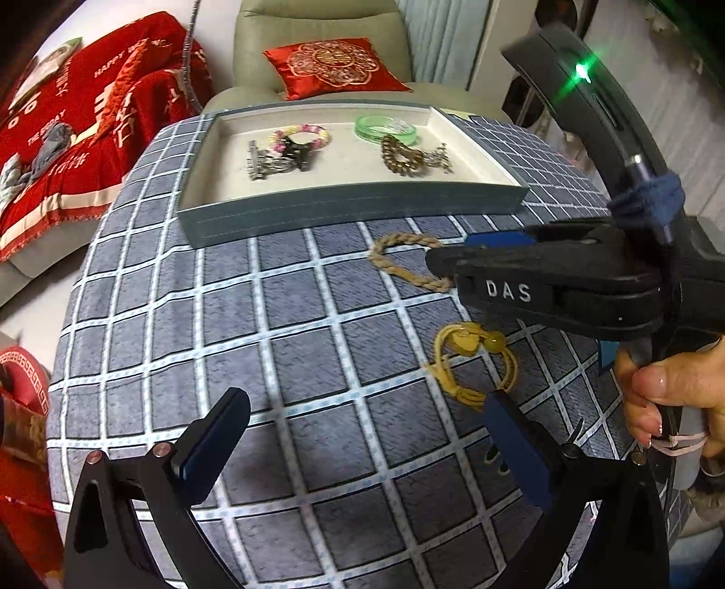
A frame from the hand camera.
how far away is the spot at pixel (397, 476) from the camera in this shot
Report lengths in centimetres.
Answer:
11.4 centimetres.
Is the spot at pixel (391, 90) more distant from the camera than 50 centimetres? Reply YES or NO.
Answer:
YES.
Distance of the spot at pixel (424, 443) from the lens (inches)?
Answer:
4.9 inches.
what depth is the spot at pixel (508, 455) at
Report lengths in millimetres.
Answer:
80 millimetres.
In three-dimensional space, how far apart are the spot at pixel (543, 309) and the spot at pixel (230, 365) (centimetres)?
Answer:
14.1 centimetres.
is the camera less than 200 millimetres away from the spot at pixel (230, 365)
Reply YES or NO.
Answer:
YES.
